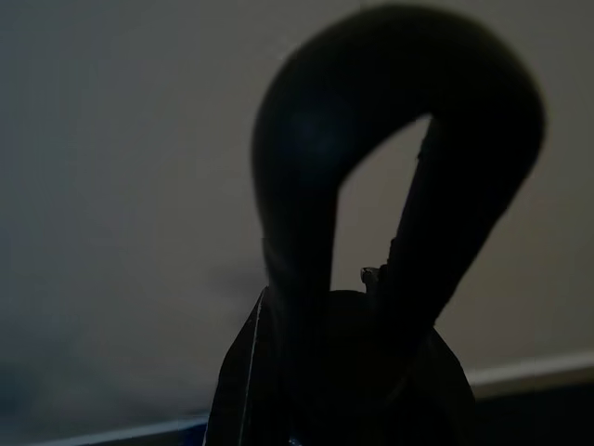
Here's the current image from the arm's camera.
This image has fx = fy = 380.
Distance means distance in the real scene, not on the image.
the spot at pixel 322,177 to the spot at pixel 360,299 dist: 1 inch.
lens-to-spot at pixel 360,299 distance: 3 inches.
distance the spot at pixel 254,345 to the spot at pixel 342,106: 2 inches.
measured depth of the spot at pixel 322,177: 3 inches.
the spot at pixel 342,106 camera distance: 3 inches.
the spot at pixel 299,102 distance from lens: 3 inches.
